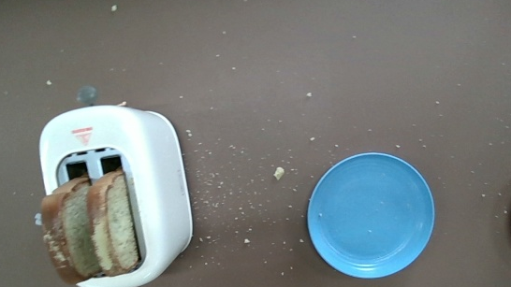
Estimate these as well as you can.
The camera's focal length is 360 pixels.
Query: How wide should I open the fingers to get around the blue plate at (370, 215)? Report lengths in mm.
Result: It's about 195 millimeters across.
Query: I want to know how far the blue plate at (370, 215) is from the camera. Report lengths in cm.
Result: Roughly 57.8 centimeters.
